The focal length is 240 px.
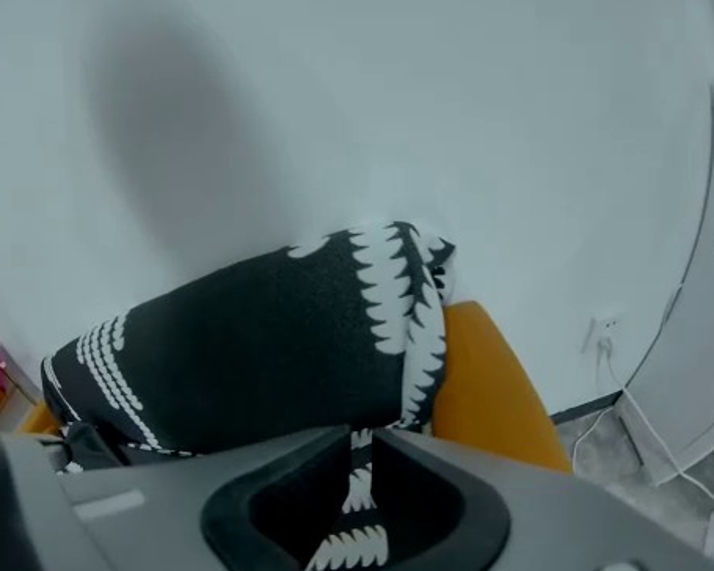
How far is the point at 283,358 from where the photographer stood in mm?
243

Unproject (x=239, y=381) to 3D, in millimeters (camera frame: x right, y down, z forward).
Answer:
(-148, 117, 263)

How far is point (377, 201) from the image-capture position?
0.245 metres

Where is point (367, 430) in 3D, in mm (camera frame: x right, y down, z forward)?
(12, 170, 248)

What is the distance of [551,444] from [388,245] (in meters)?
0.208

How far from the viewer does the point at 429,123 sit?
0.204 m

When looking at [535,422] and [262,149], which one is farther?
[262,149]

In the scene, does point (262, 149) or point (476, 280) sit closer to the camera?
point (262, 149)

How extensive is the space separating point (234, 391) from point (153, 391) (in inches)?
7.84

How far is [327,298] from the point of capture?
224mm

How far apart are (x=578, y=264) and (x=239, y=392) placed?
0.482m

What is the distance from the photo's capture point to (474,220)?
0.802 ft

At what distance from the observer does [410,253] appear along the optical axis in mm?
214

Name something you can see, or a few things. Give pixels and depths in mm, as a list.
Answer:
- covered sofa [485,380]: 179 mm

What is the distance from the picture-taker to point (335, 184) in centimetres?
23.9

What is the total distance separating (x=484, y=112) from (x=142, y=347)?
53.8 centimetres

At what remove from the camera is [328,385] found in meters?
0.241
